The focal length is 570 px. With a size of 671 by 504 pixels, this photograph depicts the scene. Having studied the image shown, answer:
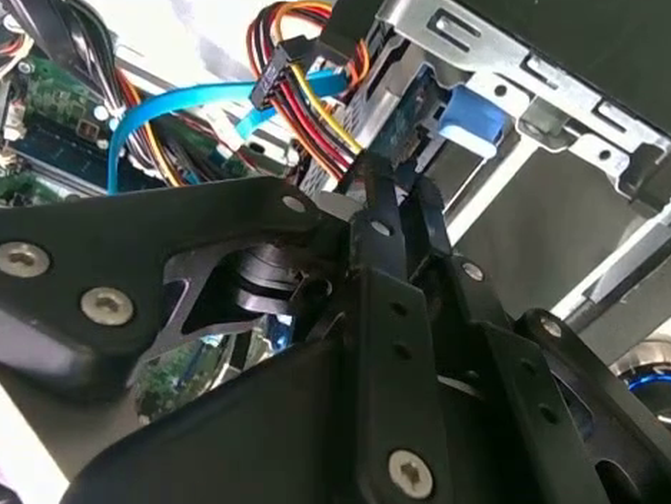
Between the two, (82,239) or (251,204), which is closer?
(82,239)

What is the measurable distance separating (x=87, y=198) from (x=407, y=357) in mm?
53

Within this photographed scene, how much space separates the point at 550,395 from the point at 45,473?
70mm

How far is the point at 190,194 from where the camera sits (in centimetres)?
9.9

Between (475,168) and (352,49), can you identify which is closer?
(352,49)

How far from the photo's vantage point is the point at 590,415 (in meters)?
0.103

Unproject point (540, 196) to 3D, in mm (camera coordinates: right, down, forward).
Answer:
(90, -24, 247)

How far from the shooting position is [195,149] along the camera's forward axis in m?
0.268

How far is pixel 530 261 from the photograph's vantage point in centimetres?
23.5

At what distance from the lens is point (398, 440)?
67 millimetres

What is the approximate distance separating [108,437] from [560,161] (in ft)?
0.735

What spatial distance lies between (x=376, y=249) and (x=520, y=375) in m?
0.035

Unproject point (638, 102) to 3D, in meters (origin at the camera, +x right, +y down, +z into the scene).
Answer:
(0.070, -0.035, 0.127)

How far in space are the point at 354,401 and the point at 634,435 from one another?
0.185ft

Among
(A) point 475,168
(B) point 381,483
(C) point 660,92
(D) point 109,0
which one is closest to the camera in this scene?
(B) point 381,483

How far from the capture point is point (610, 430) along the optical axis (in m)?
0.100

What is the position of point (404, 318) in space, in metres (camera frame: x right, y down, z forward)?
(0.011, 0.010, 0.089)

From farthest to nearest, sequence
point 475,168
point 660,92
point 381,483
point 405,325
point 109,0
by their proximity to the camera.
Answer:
1. point 109,0
2. point 475,168
3. point 660,92
4. point 405,325
5. point 381,483

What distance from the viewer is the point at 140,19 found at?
294 millimetres

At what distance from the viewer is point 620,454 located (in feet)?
0.319

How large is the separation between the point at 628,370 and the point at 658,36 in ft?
1.157

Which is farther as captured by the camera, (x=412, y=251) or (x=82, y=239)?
(x=412, y=251)

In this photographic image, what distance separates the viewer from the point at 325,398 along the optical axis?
7.8cm
